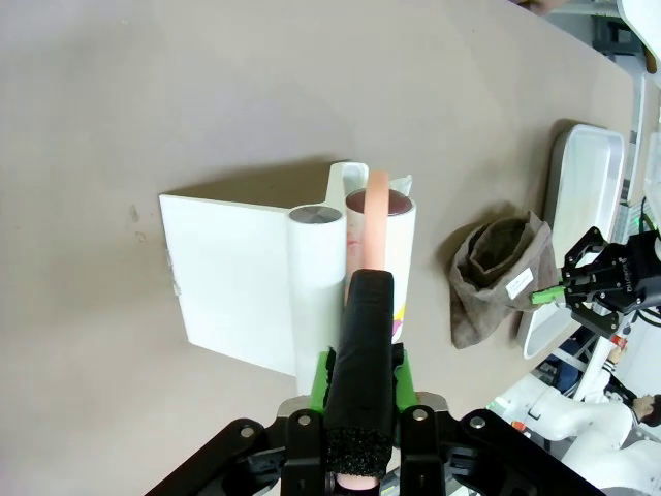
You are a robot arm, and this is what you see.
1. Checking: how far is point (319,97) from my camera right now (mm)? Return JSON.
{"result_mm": 228}
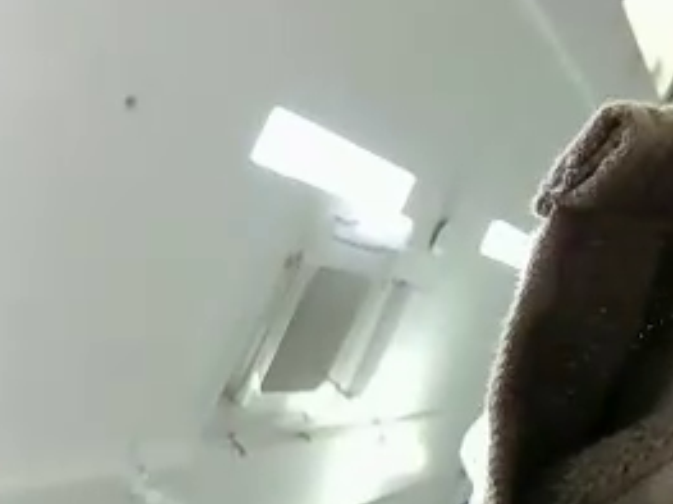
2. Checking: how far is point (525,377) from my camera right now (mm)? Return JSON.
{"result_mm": 121}
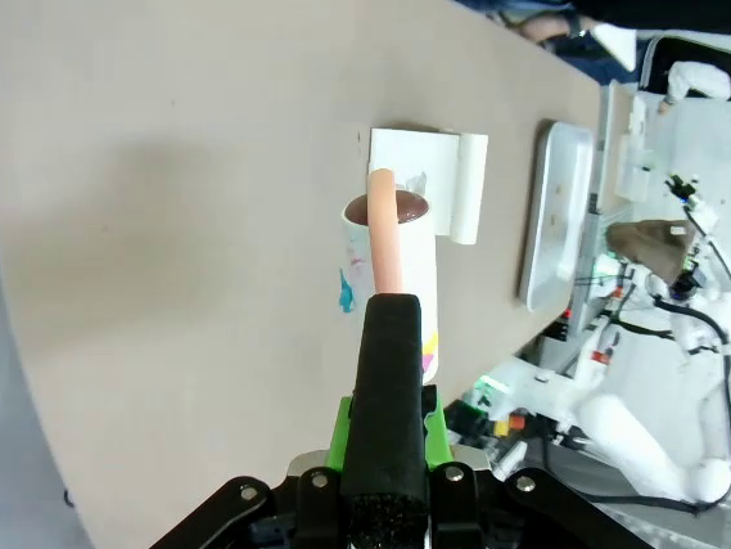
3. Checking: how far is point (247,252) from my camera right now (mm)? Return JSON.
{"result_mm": 371}
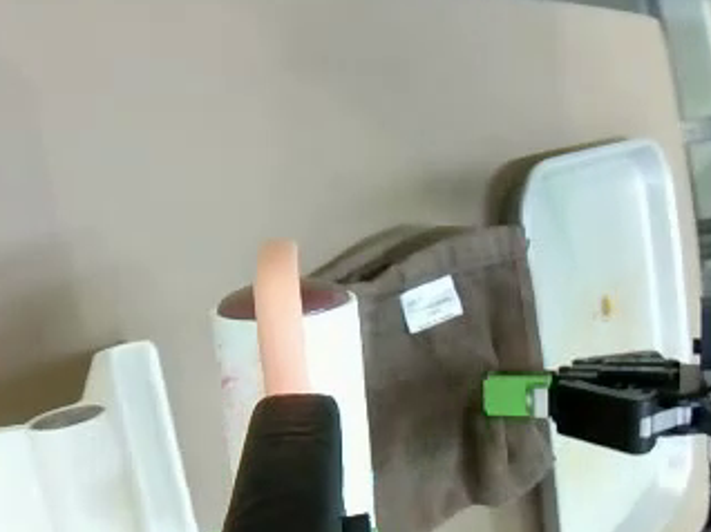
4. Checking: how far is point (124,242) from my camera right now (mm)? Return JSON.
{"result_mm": 334}
